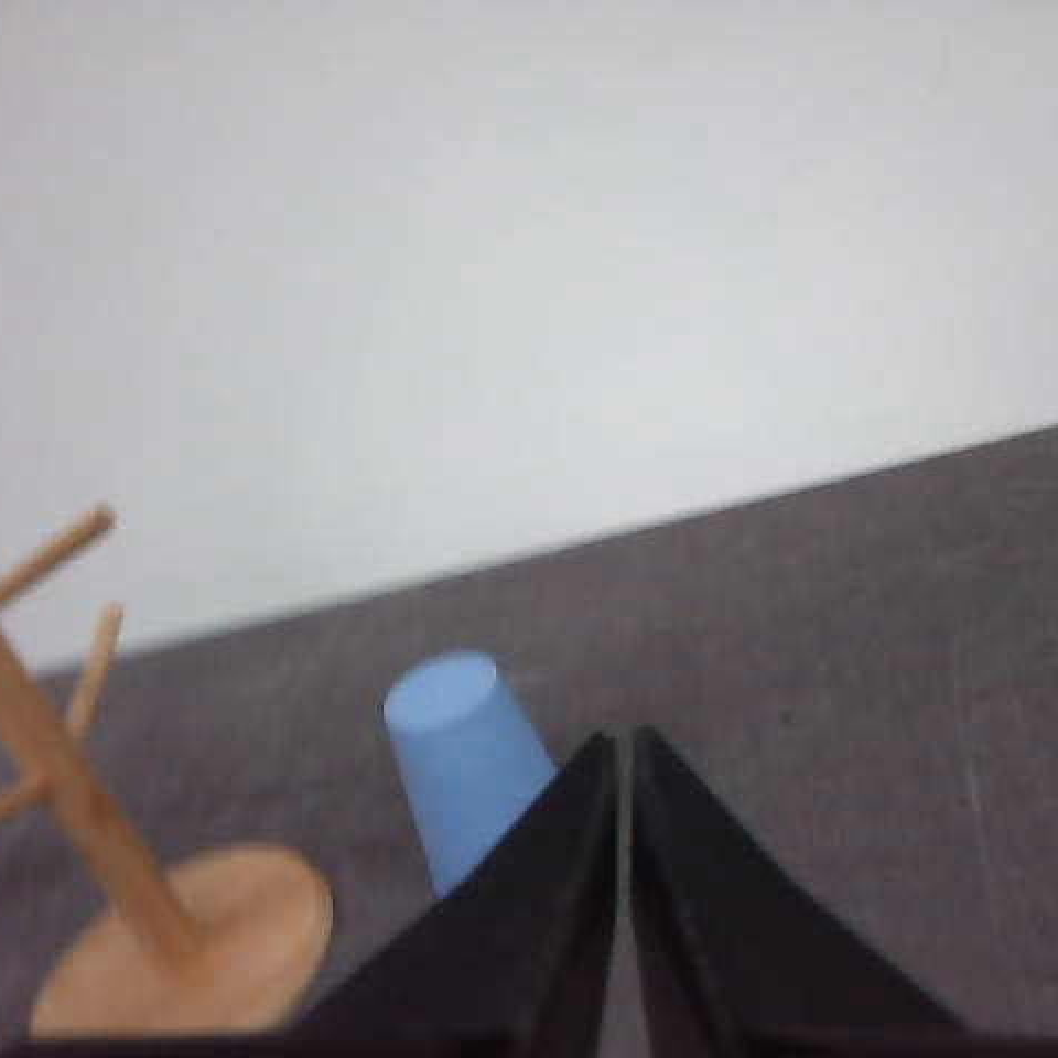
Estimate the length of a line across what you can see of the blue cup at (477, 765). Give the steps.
Actual span ≈ 6.6 cm
Endpoints: (406, 786), (541, 747)
Apparent span = sqrt((541 - 406)^2 + (786 - 747)^2) = 141 px
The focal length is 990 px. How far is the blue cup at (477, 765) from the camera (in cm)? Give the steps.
Distance = focal length * actual span / apparent span = 990 * 6.6 / 141 = 46.3 cm
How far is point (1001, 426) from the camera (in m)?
0.789
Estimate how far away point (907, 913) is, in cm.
42.6
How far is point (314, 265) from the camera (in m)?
0.742
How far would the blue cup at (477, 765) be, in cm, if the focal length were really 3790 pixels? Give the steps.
Distance = focal length * actual span / apparent span = 3790 * 6.6 / 141 = 177.4 cm
